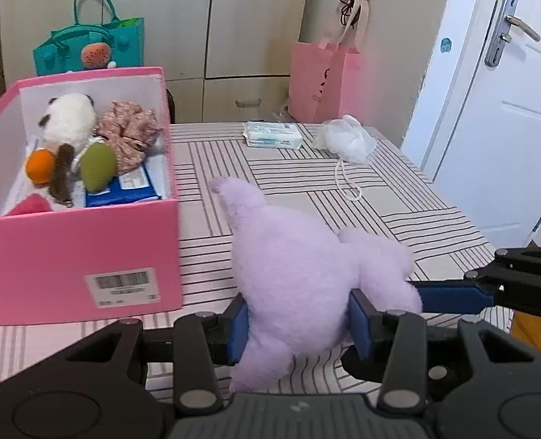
Between the striped table at <386, 210> and the pink bag at <324, 80>, the distance is 67.1 centimetres.
From the camera's viewpoint, the closer of the pink bag at <324, 80> and the purple plush toy at <293, 266> is the purple plush toy.
The depth of the panda plush at <68, 119> is 33.3 centimetres.
Of the open pink box at <61, 256> and the teal bag at <129, 47>, the shallower in depth is the open pink box.
The camera's distance to the tissue pack at <273, 135> comes out to 48.4 centimetres.
Straight-line distance, the open pink box at <61, 256> to the spot at <389, 249>: 19.8 centimetres.
